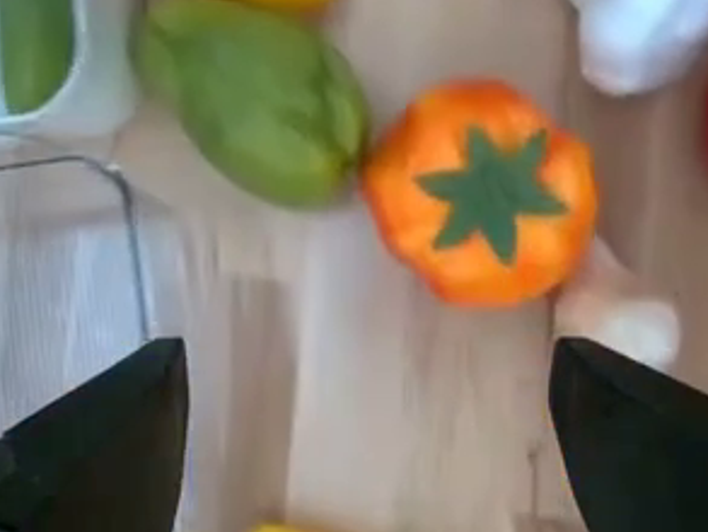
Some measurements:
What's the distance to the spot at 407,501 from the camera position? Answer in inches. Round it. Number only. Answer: 13
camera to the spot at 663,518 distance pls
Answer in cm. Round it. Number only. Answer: 8
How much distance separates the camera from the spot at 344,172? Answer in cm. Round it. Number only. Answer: 28
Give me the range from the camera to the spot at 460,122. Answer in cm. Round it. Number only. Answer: 26
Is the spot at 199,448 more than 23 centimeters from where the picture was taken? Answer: yep
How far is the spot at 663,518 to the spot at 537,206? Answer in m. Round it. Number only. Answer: 0.18
